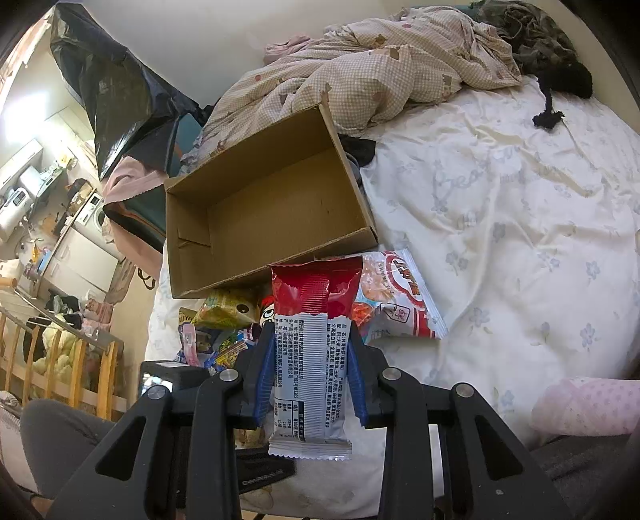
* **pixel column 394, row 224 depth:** 12.0 inches.
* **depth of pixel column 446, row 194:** 11.1 inches.
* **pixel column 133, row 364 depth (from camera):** 47.8 inches.
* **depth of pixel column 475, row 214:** 9.7 inches.
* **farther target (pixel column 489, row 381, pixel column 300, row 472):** Pixel column 300, row 472.
